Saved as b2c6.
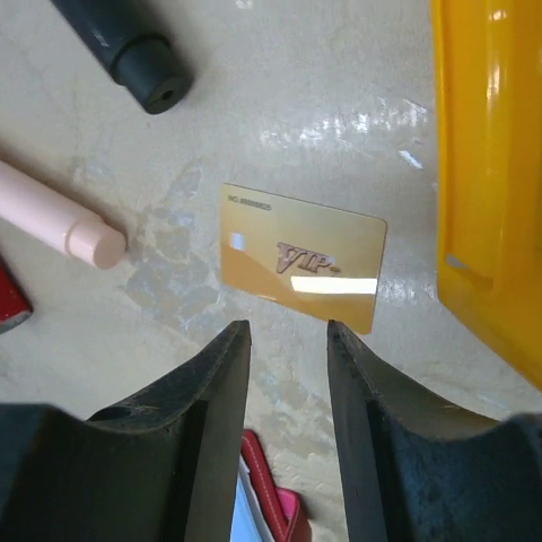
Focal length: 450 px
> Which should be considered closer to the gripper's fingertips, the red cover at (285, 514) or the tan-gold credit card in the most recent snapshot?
the tan-gold credit card
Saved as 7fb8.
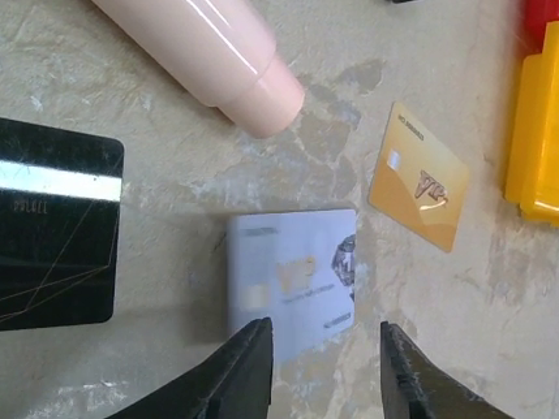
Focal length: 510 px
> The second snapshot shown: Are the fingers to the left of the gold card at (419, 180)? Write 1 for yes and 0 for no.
1
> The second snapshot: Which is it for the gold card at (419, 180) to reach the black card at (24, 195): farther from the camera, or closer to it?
closer
